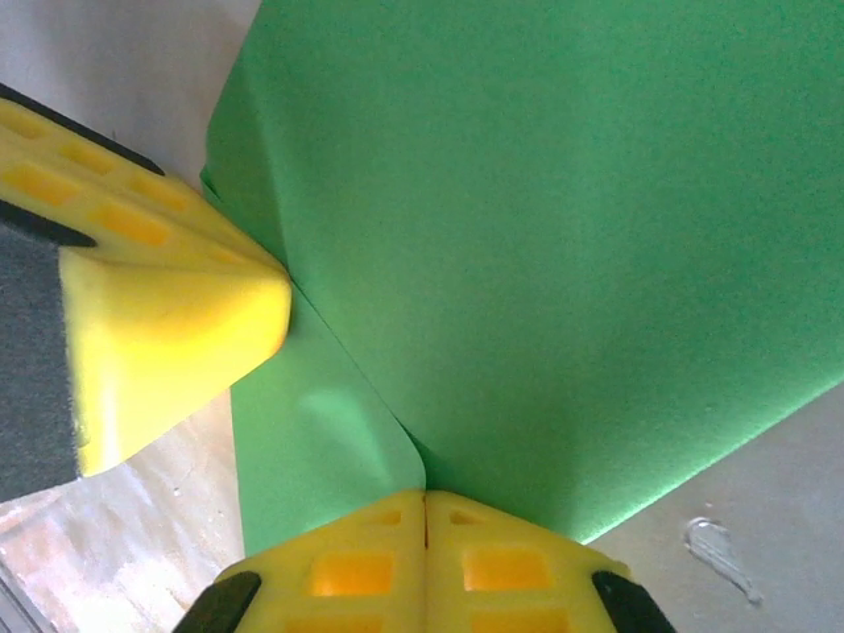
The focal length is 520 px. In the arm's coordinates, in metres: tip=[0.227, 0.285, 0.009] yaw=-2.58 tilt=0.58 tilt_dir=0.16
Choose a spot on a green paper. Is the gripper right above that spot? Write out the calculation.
Green paper: pixel (558, 216)
Spot straight below the gripper: (428, 515)
Gap right in the picture: about 0.021 m
Gap up in the picture: about 0.053 m
Picture right, in the arm's axes = (cos(yaw), sin(yaw)) = (cos(-2.58), sin(-2.58)) = (-0.846, -0.533)
Picture up, in the arm's axes = (-sin(yaw), cos(yaw)) = (0.533, -0.846)
Move = gap right * picture right + gap up * picture up = 0.021 * (-0.846, -0.533) + 0.053 * (0.533, -0.846) = (0.010, -0.056) m
Target = tip + move = (0.227, 0.285) + (0.010, -0.056) = (0.237, 0.229) m
Distance to move = sqrt(0.010^2 + (-0.056)^2) = 0.057 m
Lined up (within 0.02 m)? 0.057 >= 0.02, so no
